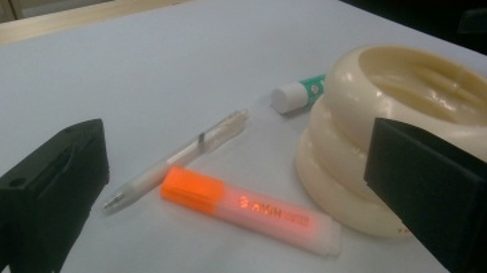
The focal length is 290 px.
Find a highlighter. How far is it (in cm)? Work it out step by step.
Pixel: (299, 226)
Opposite edges: (165, 179), (340, 241)
Size in pixels = sqrt((340 - 165)**2 + (241 - 179)**2) = 186 px
Physical size ~ 12.0 cm
Distance = focal length * physical size / size in pixels = 290 * 12.0 / 186 = 18.7 cm
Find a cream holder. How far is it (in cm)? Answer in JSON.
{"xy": [395, 82], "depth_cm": 21.2}
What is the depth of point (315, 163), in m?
0.203
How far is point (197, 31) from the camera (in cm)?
39.2
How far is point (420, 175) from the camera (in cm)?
7.0
